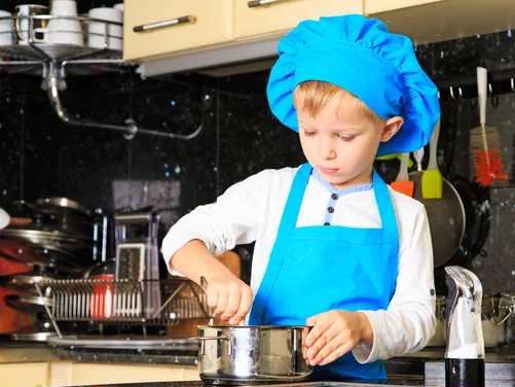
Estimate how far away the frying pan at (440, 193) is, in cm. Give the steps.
Edge pixels: (439, 119), (435, 266)
True size ≈ 32.8 cm
Size in pixels = √((439 - 435)² + (266 - 119)²) = 147 px
Focal length ≈ 1550 px
Depth = focal length × true size / size in pixels = 1550 × 32.8 / 147 = 345.9 cm
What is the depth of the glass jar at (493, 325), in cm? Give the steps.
Edge pixels: (492, 296), (494, 348)
True size ≈ 11.1 cm
Size in pixels = √((494 - 492)² + (348 - 296)²) = 52 px
Depth = focal length × true size / size in pixels = 1550 × 11.1 / 52 = 330.9 cm
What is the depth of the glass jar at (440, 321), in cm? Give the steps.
Edge pixels: (445, 296), (435, 347)
True size ≈ 11.1 cm
Size in pixels = √((445 - 435)² + (347 - 296)²) = 52 px
Depth = focal length × true size / size in pixels = 1550 × 11.1 / 52 = 330.9 cm
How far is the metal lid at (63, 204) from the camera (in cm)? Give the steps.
Edge pixels: (34, 201), (90, 209)
True size ≈ 14.9 cm
Size in pixels = √((90 - 34)² + (209 - 201)²) = 57 px
Depth = focal length × true size / size in pixels = 1550 × 14.9 / 57 = 405.2 cm
